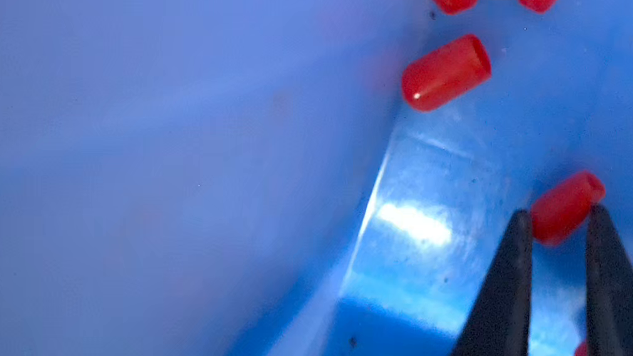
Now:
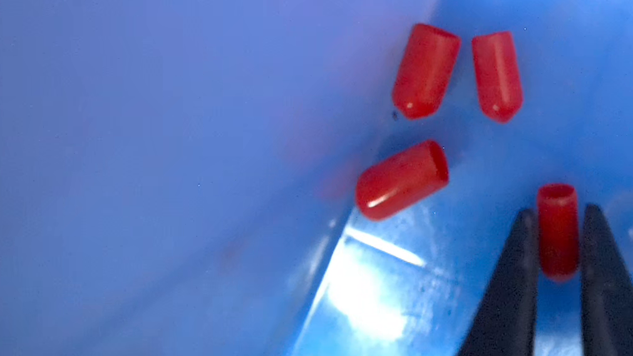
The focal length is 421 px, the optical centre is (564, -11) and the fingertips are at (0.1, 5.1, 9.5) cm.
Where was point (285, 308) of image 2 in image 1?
[340, 192]
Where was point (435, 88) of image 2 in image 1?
out of view
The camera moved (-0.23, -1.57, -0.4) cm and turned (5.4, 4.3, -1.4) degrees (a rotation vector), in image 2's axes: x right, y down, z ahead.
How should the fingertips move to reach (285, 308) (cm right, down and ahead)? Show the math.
Same point in image 1: (340, 192)
Lens distortion: small
With the camera's turn undone = (340, 192) rotated by (-5.4, -4.3, 1.4) degrees = (278, 248)
Parallax in y = 248 − 308 = -60 px
Pixels from centre = 248 − (-11) = 259 px
Depth = (focal length × move down − pixels from centre × move ahead) / parallax = (421 × (-1.57) − 259 × (-0.4)) / (-60) = (-660.97 − (-103.6)) / (-60) = -557.37 / (-60) = 9.3 cm
Right of the camera ≈ -6.1 cm
Down from the camera ≈ 6.6 cm
From the fingertips = (right, down, depth) − fingertips = (-6.1, 6.6, 9.3) − (0.1, 5.1, 9.5) = (-6.2, 1.5, -0.2) cm
Between the fingers? no
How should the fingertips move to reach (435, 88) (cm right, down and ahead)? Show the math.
Same point in image 1: out of view, so can't triangulate
Depth ≈ 9.4 cm
Right of the camera = (x − centre x) × depth / focal length = (435 − 564) × 9.4 / 421 = -2.9 cm
Down from the camera = (y − centre y) × depth / focal length = (88 − (-11)) × 9.4 / 421 = 2.2 cm
From the fingertips = (right, down, depth) − fingertips = (-2.9, 2.2, 9.4) − (0.1, 5.1, 9.5) = (-3.0, -2.9, -0.1) cm
Between the fingers? no
